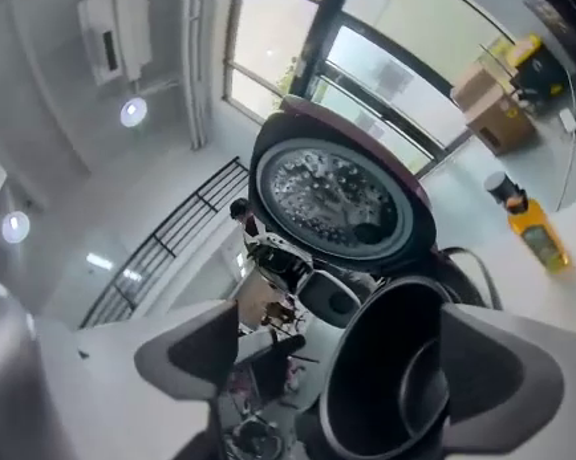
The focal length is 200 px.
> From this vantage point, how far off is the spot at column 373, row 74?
From where the picture was taken, the spot at column 373, row 74 is about 2.06 m away.
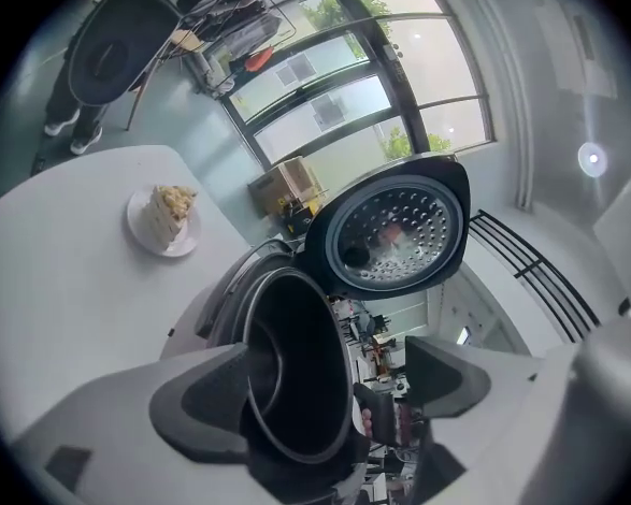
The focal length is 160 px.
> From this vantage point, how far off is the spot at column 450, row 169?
From where the picture was taken, the spot at column 450, row 169 is about 0.15 m away.
